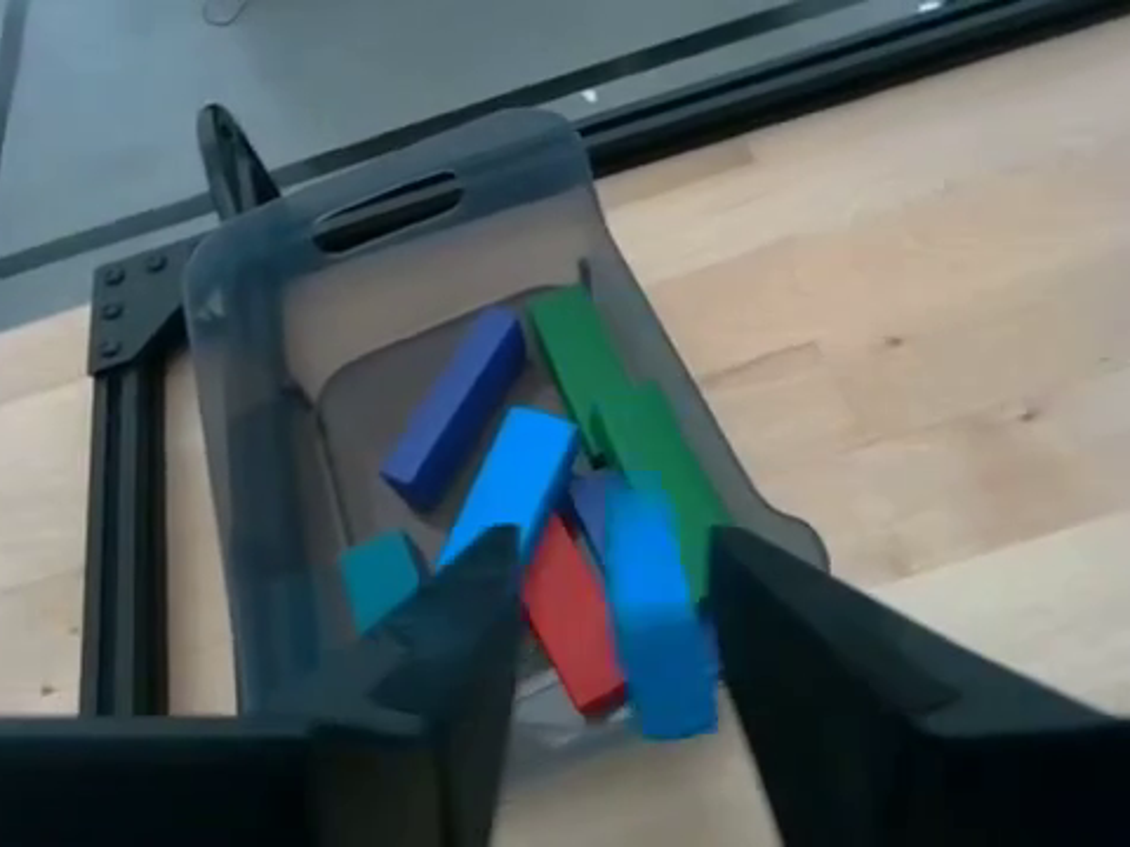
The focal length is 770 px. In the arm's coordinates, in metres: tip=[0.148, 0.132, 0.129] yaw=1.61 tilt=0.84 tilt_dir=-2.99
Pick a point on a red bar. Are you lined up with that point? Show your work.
Red bar: at (568, 617)
Spot straight below the gripper: (628, 711)
Error right in the image ~ -0.016 m
Error up in the image ~ 0.023 m
Image right, in the arm's axes = (cos(yaw), sin(yaw)) = (cos(1.61), sin(1.61)) = (-0.039, 0.999)
Image up, in the arm's axes = (-sin(yaw), cos(yaw)) = (-0.999, -0.039)
Move = error right * image right + error up * image up = -0.016 * (-0.039, 0.999) + 0.023 * (-0.999, -0.039) = (-0.022, -0.017) m
New position = tip + move = (0.148, 0.132) + (-0.022, -0.017) = (0.126, 0.115) m
Length of the move = sqrt((-0.022)**2 + (-0.017)**2) = 0.028 m
Lined up (within 0.02 m)? 0.028 >= 0.02, so no
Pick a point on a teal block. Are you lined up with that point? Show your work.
Teal block: at (375, 577)
Spot straight below the gripper: (628, 711)
Error right in the image ~ -0.082 m
Error up in the image ~ 0.041 m
Image right, in the arm's axes = (cos(yaw), sin(yaw)) = (cos(1.61), sin(1.61)) = (-0.039, 0.999)
Image up, in the arm's axes = (-sin(yaw), cos(yaw)) = (-0.999, -0.039)
Move = error right * image right + error up * image up = -0.082 * (-0.039, 0.999) + 0.041 * (-0.999, -0.039) = (-0.038, -0.084) m
New position = tip + move = (0.148, 0.132) + (-0.038, -0.084) = (0.110, 0.048) m
Length of the move = sqrt((-0.038)**2 + (-0.084)**2) = 0.092 m
Lined up (within 0.02 m)? 0.092 >= 0.02, so no
